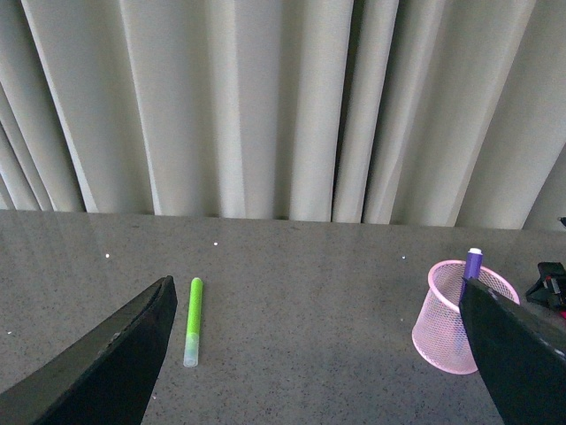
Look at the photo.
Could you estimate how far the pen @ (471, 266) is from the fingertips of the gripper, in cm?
35.8 centimetres
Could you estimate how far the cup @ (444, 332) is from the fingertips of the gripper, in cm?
33.8 centimetres
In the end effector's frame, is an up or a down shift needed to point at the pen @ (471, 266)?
down
